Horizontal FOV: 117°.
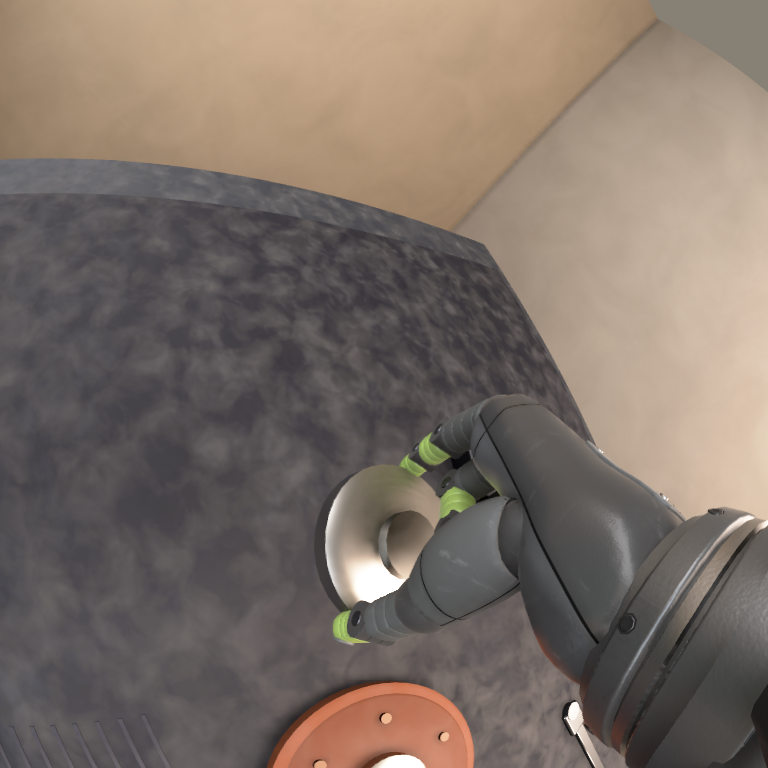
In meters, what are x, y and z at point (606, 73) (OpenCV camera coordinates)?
(1.363, -1.902, 1.461)

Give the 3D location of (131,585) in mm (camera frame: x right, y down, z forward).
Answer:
(-214, 171, 237)

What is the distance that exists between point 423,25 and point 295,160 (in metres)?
0.95

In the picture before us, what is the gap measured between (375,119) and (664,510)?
6.749 feet

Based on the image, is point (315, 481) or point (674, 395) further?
point (674, 395)

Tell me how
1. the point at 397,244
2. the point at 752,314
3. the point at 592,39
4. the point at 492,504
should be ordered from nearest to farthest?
1. the point at 492,504
2. the point at 397,244
3. the point at 752,314
4. the point at 592,39

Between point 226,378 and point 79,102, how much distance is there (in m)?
1.67

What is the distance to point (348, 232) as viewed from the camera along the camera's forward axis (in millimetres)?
674

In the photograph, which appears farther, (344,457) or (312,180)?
(312,180)

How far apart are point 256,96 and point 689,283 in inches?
87.11

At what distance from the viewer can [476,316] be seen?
2.527 feet

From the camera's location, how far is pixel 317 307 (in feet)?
1.73

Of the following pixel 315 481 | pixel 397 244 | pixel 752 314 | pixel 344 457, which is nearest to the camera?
pixel 315 481

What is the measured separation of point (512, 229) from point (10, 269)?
2.45m

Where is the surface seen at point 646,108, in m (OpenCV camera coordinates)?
(1.473, -1.546, 1.345)

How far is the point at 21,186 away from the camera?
32.9cm

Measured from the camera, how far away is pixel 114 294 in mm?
355

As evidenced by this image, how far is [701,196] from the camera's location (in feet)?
4.07

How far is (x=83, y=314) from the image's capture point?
1.056 ft

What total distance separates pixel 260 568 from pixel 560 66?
2543 mm

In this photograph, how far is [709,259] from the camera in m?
1.27

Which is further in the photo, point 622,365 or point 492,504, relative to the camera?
point 622,365

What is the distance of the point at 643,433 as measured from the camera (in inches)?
63.82
